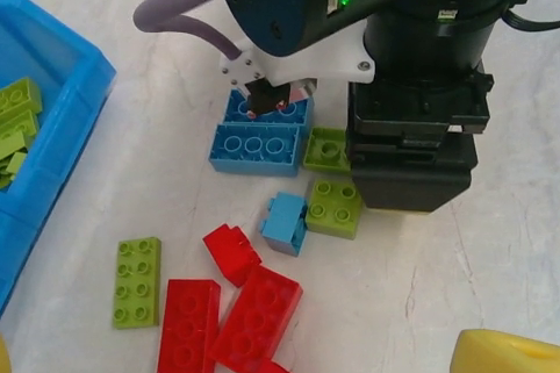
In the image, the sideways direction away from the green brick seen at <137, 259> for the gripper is right.
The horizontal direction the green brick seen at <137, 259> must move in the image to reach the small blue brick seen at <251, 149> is right.
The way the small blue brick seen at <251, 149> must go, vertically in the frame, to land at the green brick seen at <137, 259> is down.
